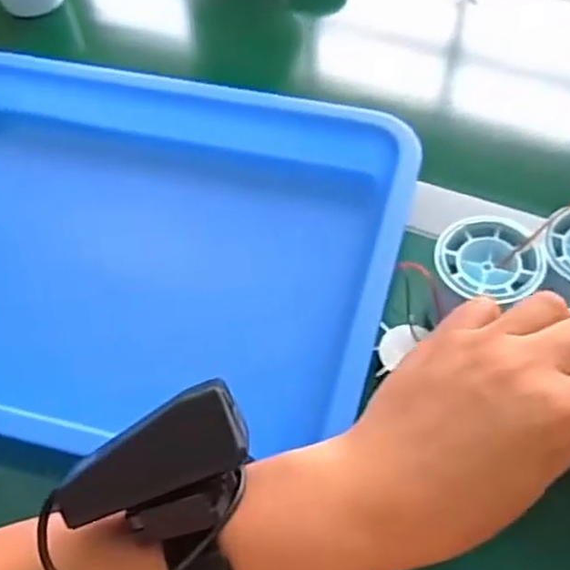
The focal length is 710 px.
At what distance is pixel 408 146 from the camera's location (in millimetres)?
444

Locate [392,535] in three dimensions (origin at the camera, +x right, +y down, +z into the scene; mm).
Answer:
(39, 93, 251)

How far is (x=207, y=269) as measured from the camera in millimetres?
503

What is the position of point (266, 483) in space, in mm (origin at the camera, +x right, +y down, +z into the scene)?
(-7, 78, 267)

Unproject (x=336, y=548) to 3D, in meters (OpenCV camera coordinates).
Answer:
(0.019, 0.098, 0.252)

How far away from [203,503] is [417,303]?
18.3cm

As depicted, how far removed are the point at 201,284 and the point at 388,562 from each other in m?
0.288

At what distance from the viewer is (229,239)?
0.502 m

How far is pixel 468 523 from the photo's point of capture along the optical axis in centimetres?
25.7

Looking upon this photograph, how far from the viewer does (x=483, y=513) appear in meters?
0.258

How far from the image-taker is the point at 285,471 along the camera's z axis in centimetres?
26.7

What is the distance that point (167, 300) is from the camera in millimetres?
507

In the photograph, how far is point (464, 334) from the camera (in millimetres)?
286

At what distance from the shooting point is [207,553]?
0.250 meters

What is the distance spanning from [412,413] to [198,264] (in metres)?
0.269
